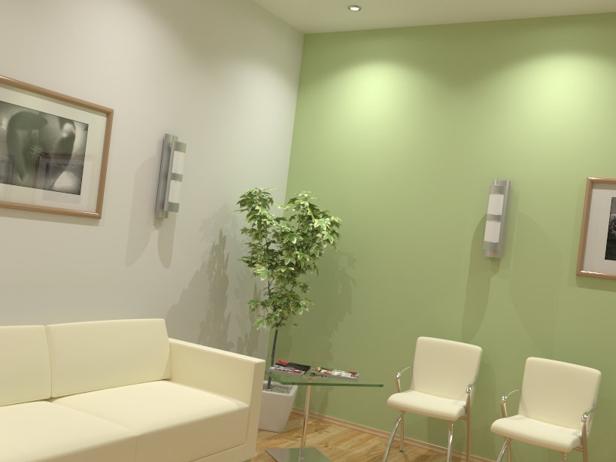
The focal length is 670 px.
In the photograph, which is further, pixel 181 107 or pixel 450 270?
pixel 450 270

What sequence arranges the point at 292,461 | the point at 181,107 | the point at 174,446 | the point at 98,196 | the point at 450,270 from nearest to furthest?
the point at 174,446
the point at 98,196
the point at 292,461
the point at 181,107
the point at 450,270

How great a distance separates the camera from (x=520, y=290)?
4900 mm

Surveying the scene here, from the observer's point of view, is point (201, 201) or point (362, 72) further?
point (362, 72)

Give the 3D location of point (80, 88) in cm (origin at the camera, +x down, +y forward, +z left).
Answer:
(-85, 400, 136)

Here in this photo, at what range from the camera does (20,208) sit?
3.70 metres

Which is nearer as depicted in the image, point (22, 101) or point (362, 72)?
point (22, 101)

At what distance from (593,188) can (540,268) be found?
67 cm

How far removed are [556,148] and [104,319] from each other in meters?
3.38

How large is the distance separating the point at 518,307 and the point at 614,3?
220 centimetres

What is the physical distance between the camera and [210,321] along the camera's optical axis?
17.3 ft

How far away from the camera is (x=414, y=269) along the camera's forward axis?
5.33 metres

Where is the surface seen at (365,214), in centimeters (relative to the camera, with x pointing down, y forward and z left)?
(-14, 559, -48)

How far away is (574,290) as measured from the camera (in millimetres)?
4711

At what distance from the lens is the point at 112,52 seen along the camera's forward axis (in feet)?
13.7

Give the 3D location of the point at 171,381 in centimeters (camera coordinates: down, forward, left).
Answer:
(97, 431, 89)

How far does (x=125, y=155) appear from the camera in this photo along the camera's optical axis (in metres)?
4.36

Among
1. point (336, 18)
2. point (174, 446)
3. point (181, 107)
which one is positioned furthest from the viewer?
point (336, 18)

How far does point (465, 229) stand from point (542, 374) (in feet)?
4.00

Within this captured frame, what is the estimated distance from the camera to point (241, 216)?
216 inches

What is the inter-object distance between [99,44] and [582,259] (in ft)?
11.5

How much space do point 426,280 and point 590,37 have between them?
83.7 inches

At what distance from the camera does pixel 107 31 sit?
4140mm
